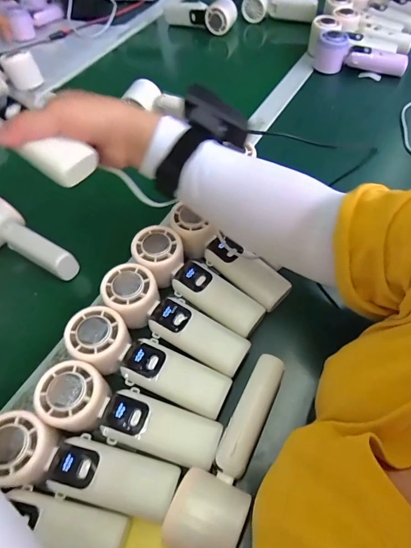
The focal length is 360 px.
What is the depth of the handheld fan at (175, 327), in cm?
37.7
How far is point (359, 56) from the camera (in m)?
0.638
